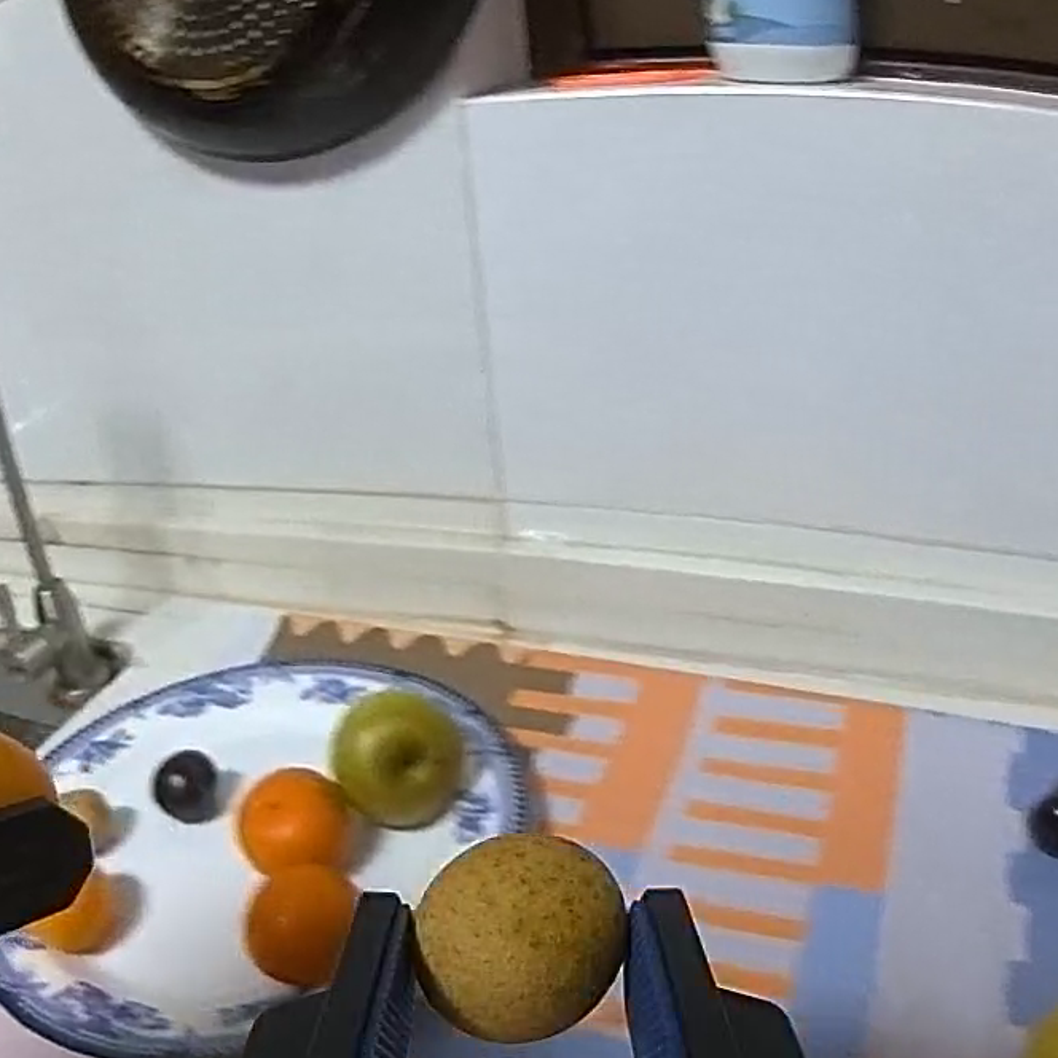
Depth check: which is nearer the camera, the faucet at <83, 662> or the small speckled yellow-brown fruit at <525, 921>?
the small speckled yellow-brown fruit
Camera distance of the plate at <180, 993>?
~29 centimetres
